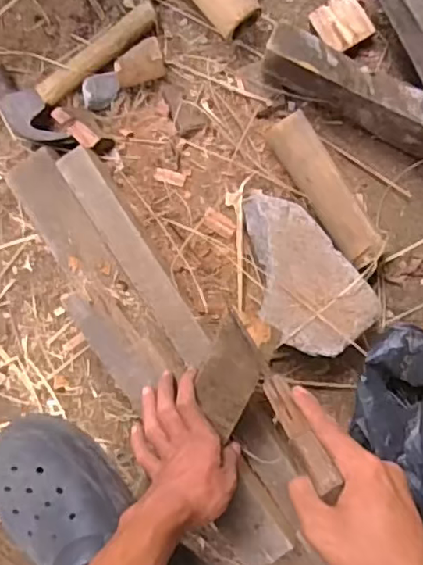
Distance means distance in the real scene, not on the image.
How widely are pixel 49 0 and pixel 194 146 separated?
0.246 meters

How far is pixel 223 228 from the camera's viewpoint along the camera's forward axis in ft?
2.299

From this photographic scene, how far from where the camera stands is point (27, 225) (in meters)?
0.714

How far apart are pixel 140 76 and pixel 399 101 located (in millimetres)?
297

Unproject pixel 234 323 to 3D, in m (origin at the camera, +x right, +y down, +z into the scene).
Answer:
(0.022, 0.039, 0.565)

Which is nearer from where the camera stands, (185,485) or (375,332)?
(185,485)

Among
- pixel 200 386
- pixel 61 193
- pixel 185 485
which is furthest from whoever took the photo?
pixel 61 193

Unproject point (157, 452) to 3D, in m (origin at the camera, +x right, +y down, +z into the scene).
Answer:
(-0.053, 0.167, 0.582)

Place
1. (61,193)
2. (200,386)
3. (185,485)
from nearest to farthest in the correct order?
(185,485) → (200,386) → (61,193)

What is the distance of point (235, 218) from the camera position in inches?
27.66

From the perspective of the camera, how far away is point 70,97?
0.713 m

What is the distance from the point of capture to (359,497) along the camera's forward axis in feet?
1.258

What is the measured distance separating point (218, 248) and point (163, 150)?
5.25 inches

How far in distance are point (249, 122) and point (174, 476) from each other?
40.9 cm

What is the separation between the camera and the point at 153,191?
0.704m

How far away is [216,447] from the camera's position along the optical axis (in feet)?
1.774

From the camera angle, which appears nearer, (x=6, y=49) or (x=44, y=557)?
(x=44, y=557)

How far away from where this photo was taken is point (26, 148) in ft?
2.376

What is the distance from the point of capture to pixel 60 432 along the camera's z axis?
57.9 cm

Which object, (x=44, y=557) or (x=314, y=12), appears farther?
(x=314, y=12)

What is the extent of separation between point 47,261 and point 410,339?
1.402 feet

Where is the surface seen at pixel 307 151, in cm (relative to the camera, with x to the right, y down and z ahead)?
(10.6, -14.3, 65.1)

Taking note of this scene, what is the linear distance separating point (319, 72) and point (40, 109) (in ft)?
1.060
